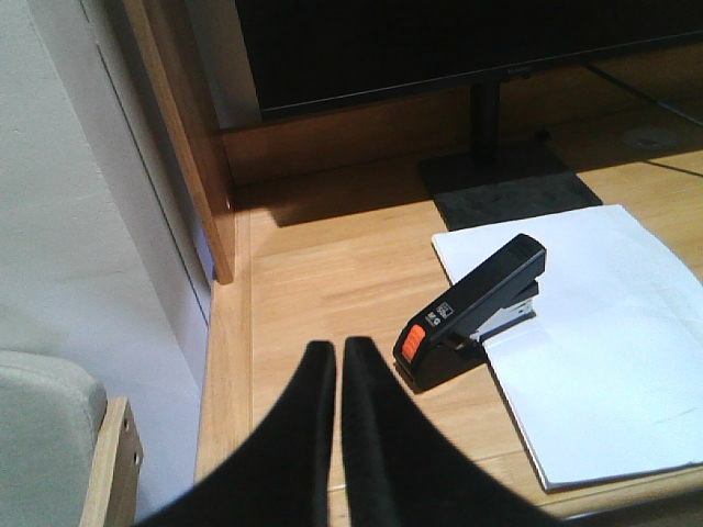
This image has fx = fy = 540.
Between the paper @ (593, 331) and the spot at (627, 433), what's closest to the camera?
spot at (627, 433)
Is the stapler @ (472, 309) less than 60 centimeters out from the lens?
yes
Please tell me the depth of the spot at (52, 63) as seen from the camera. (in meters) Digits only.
0.436
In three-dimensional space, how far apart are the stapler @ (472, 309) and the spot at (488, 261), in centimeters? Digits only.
4.6
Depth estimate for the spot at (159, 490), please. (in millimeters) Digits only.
785
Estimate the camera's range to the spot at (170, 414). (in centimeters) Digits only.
69.4
